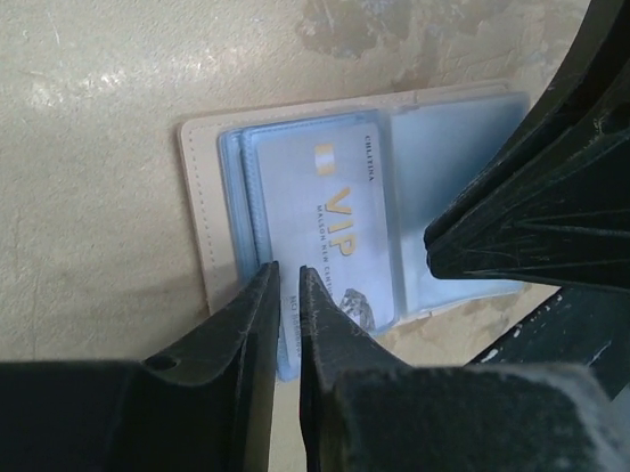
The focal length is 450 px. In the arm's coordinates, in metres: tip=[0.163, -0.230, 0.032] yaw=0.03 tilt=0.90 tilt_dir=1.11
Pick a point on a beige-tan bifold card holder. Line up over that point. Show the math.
Beige-tan bifold card holder: pixel (334, 187)
Where the gripper would land: (282, 273)
Error right in the image ≈ 0.025 m
Error up in the image ≈ 0.029 m
Image right, in the arm's axes = (cos(yaw), sin(yaw)) = (cos(0.03), sin(0.03)) = (1.000, 0.030)
Image up, in the arm's axes = (-sin(yaw), cos(yaw)) = (-0.030, 1.000)
Move = error right × image right + error up × image up = 0.025 × (1.000, 0.030) + 0.029 × (-0.030, 1.000) = (0.024, 0.030) m
New position = tip + move = (0.163, -0.230) + (0.024, 0.030) = (0.187, -0.200) m
Length of the move = √(0.024² + 0.030²) = 0.038 m
Lined up before the move (within 0.02 m)? 0.038 ≥ 0.02, so no
